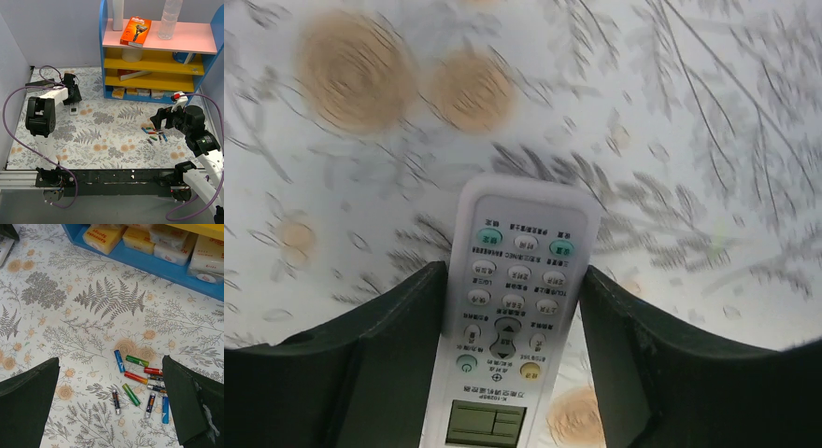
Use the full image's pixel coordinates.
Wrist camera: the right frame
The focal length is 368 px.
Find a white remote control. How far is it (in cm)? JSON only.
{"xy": [509, 373], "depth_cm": 13.9}
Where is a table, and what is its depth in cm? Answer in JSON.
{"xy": [691, 140], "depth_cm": 13.9}
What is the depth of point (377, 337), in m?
0.077
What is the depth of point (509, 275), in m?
0.127
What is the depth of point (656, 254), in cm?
15.4
